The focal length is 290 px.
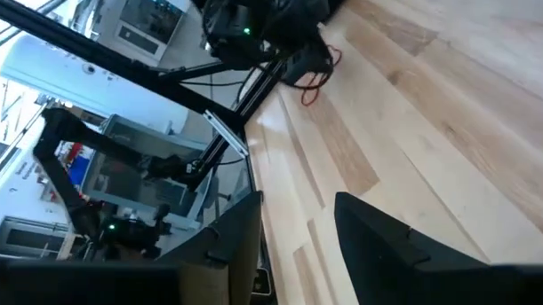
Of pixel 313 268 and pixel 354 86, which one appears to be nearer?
pixel 313 268

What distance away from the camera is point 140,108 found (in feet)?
12.29

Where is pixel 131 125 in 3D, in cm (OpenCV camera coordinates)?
(-79.2, -15.4, 164.2)

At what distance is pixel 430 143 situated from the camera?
326mm

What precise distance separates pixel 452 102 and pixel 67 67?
4121 millimetres

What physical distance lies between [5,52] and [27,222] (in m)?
2.48

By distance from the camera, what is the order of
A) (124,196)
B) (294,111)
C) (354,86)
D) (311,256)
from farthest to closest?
(124,196), (294,111), (354,86), (311,256)

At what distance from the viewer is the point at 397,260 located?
62mm

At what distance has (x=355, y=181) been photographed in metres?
0.39

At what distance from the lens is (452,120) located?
0.32 m

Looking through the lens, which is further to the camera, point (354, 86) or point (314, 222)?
point (354, 86)

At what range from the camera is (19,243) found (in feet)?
13.63

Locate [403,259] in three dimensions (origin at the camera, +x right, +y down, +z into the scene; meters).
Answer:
(0.028, 0.022, 0.060)

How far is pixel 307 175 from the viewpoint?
0.48 m

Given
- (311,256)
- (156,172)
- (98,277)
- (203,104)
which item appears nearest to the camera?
(98,277)

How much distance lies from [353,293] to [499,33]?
1.082 ft

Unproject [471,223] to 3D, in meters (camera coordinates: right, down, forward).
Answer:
(0.185, 0.066, 0.264)

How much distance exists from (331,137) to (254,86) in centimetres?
34.9

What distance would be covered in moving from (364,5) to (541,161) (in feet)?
1.32

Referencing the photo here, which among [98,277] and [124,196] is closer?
[98,277]

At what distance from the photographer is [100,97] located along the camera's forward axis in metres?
3.54

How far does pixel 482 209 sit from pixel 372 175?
0.13m

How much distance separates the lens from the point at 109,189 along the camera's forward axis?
154.5 centimetres
